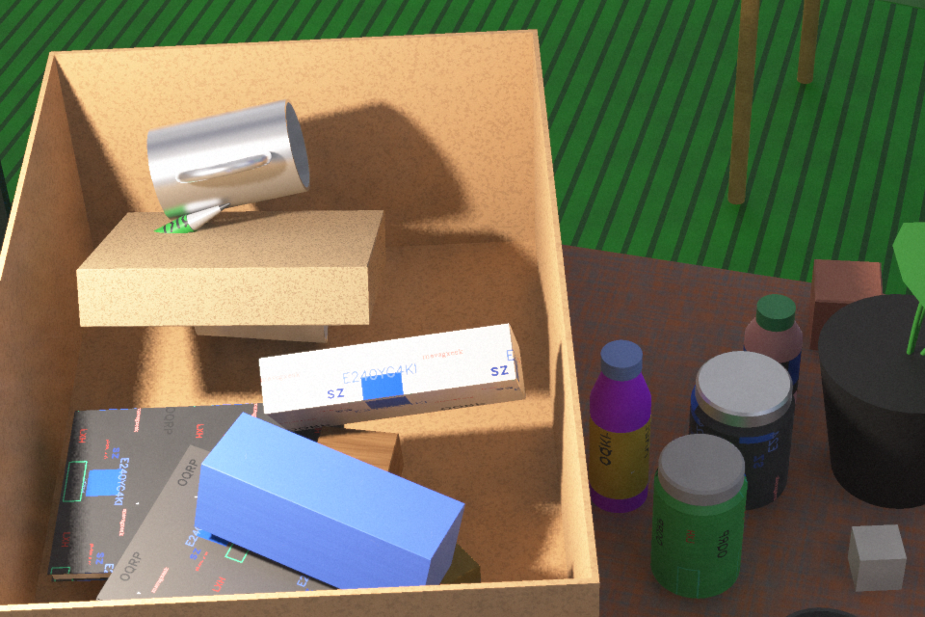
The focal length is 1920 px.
The image puts the box at column 393, row 378 at a depth of 1.32 meters.
The image puts the bottle at column 620, row 430 at a depth of 1.41 meters.
The image puts the jar at column 698, row 516 at a depth of 1.33 meters.
The image puts the cube at column 877, row 557 at a depth of 1.38 meters.
The image puts the spot at column 64, row 279 at a depth of 1.57 meters.
The image puts the spot at column 765, row 266 at a depth of 3.03 meters.
The distance of the bottle at column 620, row 430 from the spot at column 479, row 94 is about 0.35 meters.
Between the spot at column 463, row 193 and the spot at column 825, row 30, the one that comes first in depth is the spot at column 463, row 193.
